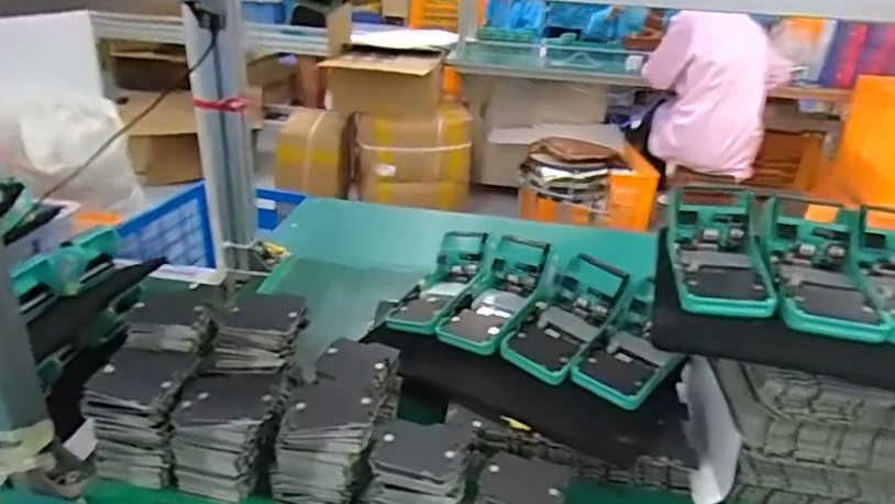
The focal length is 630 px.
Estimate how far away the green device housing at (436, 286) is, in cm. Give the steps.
Edge pixels: (479, 232), (405, 332)
Real size ≈ 15.7 cm
Size in the image = √((479 - 405)² + (332 - 232)²) = 124 px
Depth = focal length · real size / size in the image = 630 · 15.7 / 124 = 79.8 cm
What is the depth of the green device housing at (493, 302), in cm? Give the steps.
Edge pixels: (538, 241), (461, 349)
Real size ≈ 15.7 cm
Size in the image = √((538 - 461)² + (349 - 241)²) = 133 px
Depth = focal length · real size / size in the image = 630 · 15.7 / 133 = 74.4 cm
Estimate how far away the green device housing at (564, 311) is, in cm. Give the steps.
Edge pixels: (610, 265), (524, 371)
Real size ≈ 15.4 cm
Size in the image = √((610 - 524)² + (371 - 265)²) = 136 px
Depth = focal length · real size / size in the image = 630 · 15.4 / 136 = 71.3 cm
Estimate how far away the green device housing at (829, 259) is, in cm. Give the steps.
Edge pixels: (800, 197), (840, 338)
Real size ≈ 13.1 cm
Size in the image = √((840 - 800)² + (338 - 197)²) = 147 px
Depth = focal length · real size / size in the image = 630 · 13.1 / 147 = 56.1 cm
